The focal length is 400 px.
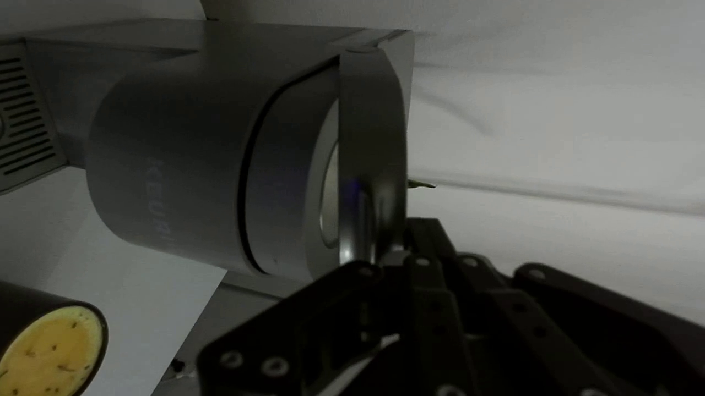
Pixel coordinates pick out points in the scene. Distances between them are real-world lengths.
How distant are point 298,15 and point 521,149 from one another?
0.449 m

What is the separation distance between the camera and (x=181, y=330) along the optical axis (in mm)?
643

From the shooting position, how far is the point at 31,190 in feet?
1.221

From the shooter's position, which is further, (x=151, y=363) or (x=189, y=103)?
(x=151, y=363)

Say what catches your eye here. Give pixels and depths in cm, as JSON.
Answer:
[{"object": "lid", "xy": [371, 131], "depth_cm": 16.4}]

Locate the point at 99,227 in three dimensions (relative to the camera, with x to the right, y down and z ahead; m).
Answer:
(-0.284, 0.030, 0.452)

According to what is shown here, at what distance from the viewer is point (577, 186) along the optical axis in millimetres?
732

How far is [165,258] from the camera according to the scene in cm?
57.3

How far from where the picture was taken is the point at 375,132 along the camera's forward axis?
0.537 feet

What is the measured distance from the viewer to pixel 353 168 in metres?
0.159

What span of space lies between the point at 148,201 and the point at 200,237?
0.105 feet

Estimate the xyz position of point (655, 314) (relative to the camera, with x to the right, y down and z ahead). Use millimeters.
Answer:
(77, 29, 103)

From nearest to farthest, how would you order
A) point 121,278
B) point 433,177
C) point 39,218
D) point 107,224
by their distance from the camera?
1. point 107,224
2. point 39,218
3. point 121,278
4. point 433,177

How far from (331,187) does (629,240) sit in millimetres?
808

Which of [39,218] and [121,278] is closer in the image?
[39,218]

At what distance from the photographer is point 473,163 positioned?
2.507ft

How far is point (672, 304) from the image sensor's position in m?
0.865

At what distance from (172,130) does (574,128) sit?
651 mm
